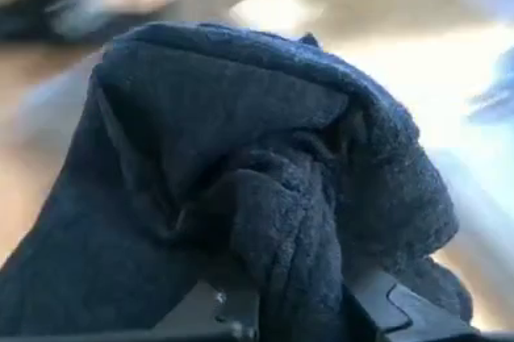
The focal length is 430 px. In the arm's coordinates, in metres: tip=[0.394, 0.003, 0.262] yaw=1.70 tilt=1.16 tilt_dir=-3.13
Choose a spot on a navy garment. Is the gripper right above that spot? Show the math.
Navy garment: pixel (283, 246)
Where the gripper would land: (299, 246)
Gap right in the image ~ -0.012 m
Gap up in the image ~ -0.016 m
Image right, in the arm's axes = (cos(yaw), sin(yaw)) = (cos(1.70), sin(1.70)) = (-0.129, 0.992)
Image up, in the arm's axes = (-sin(yaw), cos(yaw)) = (-0.992, -0.129)
Move = gap right * image right + gap up * image up = -0.012 * (-0.129, 0.992) + (-0.016) * (-0.992, -0.129) = (0.017, -0.010) m
New position = tip + move = (0.394, 0.003) + (0.017, -0.010) = (0.411, -0.007) m
Distance to move = sqrt(0.017**2 + (-0.010)**2) = 0.01972 m
Lined up (within 0.02 m)? 0.01972 < 0.02, so yes
